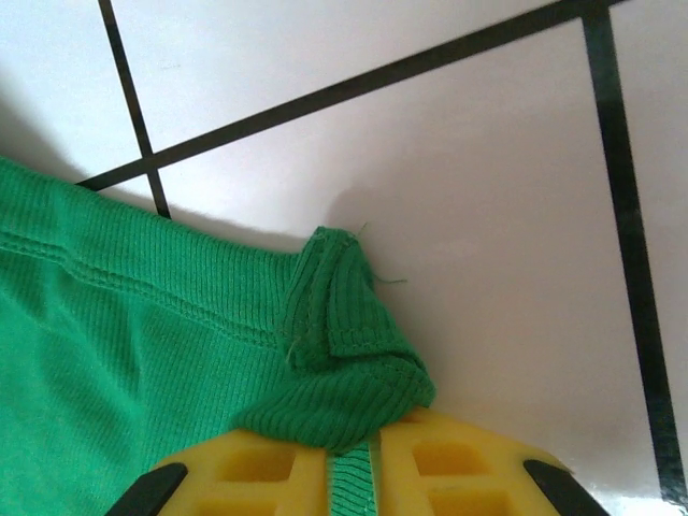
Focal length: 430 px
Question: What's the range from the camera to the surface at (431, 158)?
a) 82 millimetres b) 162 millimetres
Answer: a

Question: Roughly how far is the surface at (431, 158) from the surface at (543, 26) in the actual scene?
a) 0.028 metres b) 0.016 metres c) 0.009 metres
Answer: a

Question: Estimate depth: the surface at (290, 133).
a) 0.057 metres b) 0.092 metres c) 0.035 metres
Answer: b

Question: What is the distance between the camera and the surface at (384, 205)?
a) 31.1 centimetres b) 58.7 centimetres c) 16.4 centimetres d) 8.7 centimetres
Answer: d

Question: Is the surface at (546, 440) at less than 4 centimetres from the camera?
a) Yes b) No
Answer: b

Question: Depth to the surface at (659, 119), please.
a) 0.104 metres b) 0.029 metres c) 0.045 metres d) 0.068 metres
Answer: d

